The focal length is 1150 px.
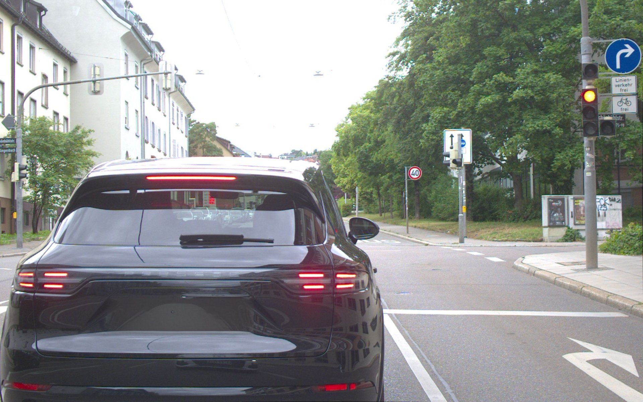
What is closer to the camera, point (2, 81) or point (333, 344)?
point (333, 344)

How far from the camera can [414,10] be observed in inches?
2136

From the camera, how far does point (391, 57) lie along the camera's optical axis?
63.5 metres

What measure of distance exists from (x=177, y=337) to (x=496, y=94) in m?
37.8

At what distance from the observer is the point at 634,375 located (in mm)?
9617

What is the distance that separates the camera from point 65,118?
63678 millimetres

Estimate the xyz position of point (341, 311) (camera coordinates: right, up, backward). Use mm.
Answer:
(105, -533, -5400)

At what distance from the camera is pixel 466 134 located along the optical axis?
41.7m

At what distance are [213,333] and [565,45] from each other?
124ft

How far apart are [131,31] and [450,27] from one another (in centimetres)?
2497

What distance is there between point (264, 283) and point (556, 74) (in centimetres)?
3597

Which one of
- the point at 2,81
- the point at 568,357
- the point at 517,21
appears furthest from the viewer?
the point at 2,81

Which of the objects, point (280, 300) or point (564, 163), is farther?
point (564, 163)

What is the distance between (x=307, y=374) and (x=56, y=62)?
58.8 m

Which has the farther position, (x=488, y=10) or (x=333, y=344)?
(x=488, y=10)

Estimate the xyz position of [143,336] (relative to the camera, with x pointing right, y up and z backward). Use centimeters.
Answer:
(-82, -64, -533)

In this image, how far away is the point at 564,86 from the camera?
4008cm

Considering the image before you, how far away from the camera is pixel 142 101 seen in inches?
2870

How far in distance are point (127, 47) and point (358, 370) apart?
2561 inches

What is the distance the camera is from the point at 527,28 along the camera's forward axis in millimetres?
41897

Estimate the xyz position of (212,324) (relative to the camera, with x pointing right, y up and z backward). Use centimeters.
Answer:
(-50, -59, -535)

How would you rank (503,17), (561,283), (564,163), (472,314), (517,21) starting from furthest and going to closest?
1. (517,21)
2. (503,17)
3. (564,163)
4. (561,283)
5. (472,314)

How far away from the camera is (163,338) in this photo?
5292mm
